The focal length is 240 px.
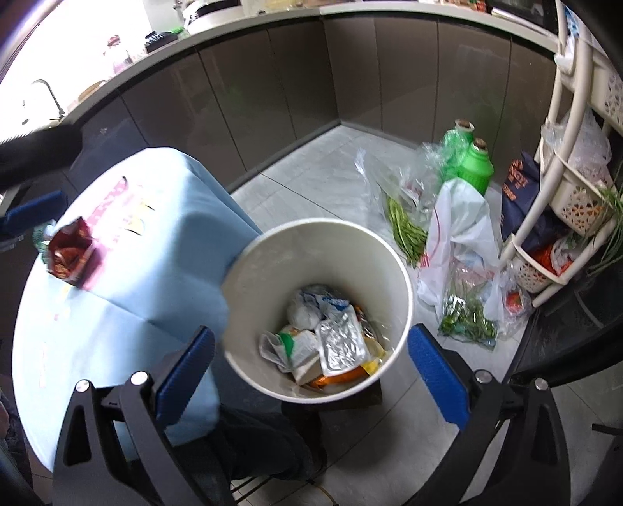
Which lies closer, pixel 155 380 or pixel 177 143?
pixel 155 380

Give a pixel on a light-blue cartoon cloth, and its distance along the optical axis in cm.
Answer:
(163,218), 17.9 cm

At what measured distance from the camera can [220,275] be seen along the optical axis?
0.759ft

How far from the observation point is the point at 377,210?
832 millimetres

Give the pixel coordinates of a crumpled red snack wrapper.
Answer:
[70, 249]

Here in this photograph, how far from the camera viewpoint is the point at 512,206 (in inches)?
19.53

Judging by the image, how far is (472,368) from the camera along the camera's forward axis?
511 millimetres

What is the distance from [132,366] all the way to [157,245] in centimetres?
9.5

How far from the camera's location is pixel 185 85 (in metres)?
0.630

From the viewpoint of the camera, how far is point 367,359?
27.2cm

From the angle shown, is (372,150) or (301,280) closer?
(301,280)

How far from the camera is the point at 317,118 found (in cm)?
118.4

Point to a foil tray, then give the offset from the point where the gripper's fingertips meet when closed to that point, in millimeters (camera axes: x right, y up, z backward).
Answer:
(342,343), offset (39, -74, -170)

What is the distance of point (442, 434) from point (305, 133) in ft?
4.716

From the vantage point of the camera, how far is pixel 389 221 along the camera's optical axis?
82.8 centimetres

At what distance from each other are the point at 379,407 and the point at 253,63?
4.307 ft

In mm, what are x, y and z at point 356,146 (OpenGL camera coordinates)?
(230, 591, -1152)

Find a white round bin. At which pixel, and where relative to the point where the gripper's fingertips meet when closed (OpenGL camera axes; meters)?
(268, 273), offset (-0.056, 0.019, -0.171)

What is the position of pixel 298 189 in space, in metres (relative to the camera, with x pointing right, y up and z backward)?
(-0.061, 0.303, -1.019)

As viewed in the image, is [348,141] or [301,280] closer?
[301,280]

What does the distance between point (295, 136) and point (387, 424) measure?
51.36 inches
